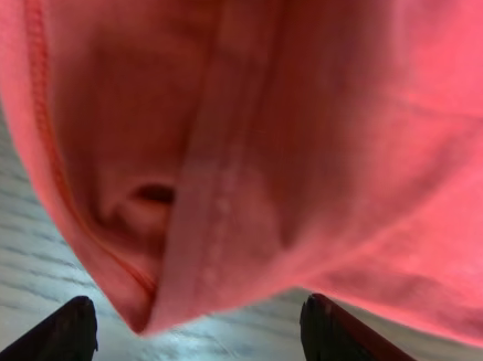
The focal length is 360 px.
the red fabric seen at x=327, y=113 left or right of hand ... right
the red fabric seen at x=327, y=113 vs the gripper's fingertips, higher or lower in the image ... higher
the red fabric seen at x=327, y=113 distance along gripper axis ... 0.05 metres
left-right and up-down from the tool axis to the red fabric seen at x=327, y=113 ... right: 0.04 metres and up: 0.04 metres
